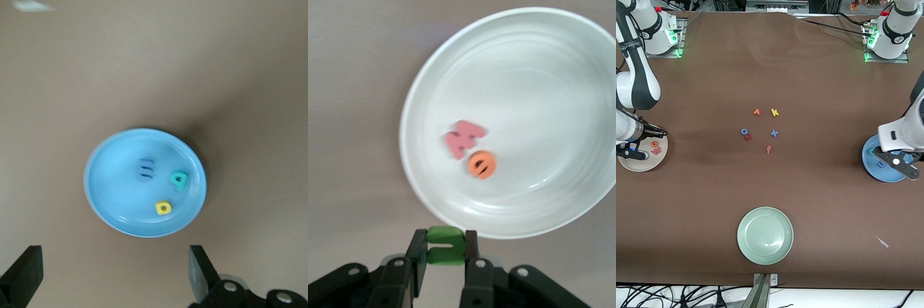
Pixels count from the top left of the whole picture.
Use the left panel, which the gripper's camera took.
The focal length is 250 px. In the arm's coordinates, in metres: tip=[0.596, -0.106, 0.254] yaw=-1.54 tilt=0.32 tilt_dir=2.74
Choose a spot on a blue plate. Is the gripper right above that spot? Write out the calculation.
Blue plate: at (111, 192)
Going straight down, the gripper lands at: (146, 139)
Offset right in the picture ≈ -0.061 m
Offset up in the picture ≈ -0.098 m
Picture right, in the arm's axes = (cos(yaw), sin(yaw)) = (cos(-1.54), sin(-1.54)) = (0.031, -1.000)
Picture up, in the arm's axes = (-sin(yaw), cos(yaw)) = (1.000, 0.031)
Move = offset right · picture right + offset up · picture up = -0.061 · (0.031, -1.000) + (-0.098) · (1.000, 0.031) = (-0.100, 0.058) m
Goal = tip + move = (0.596, -0.106) + (-0.100, 0.058) = (0.496, -0.048) m
Distance to move = √((-0.100)² + 0.058²) = 0.116 m
Lined up (within 0.02 m)? 0.116 ≥ 0.02, so no
